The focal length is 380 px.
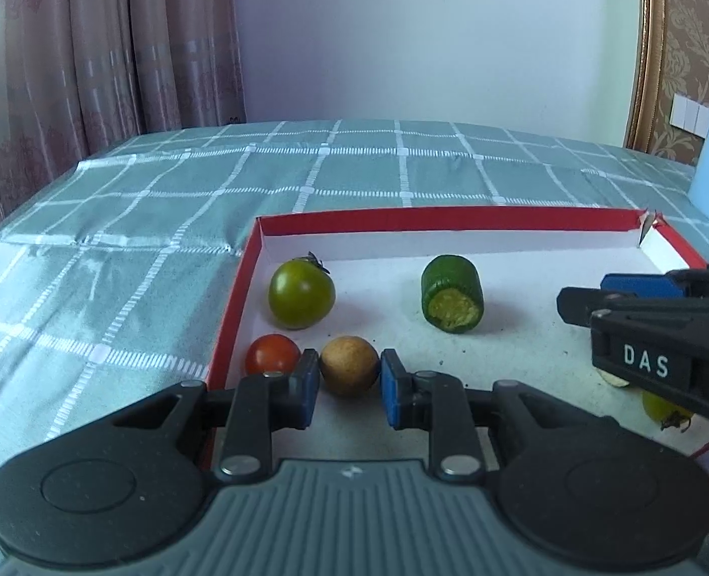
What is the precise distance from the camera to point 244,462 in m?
0.064

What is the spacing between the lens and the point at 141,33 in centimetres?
66.6

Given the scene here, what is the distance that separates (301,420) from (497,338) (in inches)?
5.02

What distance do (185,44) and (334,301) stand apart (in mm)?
1124

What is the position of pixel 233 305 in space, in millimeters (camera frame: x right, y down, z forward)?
(-58, 9, 172)

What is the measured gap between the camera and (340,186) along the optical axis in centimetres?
34.5

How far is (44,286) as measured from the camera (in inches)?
8.74

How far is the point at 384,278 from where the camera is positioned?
0.757 feet

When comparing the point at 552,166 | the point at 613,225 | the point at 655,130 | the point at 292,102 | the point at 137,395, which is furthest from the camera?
the point at 292,102

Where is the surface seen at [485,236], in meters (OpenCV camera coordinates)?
(0.090, -0.035, 0.246)

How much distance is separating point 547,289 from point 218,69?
1248mm

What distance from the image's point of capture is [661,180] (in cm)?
41.5

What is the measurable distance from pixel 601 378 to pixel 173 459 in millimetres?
197

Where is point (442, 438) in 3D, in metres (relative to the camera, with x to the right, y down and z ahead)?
(0.018, 0.031, 0.072)

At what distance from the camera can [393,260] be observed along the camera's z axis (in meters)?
0.244

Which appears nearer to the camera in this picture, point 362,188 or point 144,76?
point 362,188

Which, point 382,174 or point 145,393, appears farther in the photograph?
point 382,174

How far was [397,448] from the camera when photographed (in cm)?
14.4

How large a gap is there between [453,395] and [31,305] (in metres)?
0.293

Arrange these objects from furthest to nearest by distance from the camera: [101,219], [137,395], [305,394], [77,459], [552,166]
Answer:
1. [552,166]
2. [101,219]
3. [137,395]
4. [305,394]
5. [77,459]

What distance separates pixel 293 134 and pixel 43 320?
404mm

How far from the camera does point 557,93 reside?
83.1 cm

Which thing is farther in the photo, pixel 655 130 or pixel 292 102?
pixel 292 102
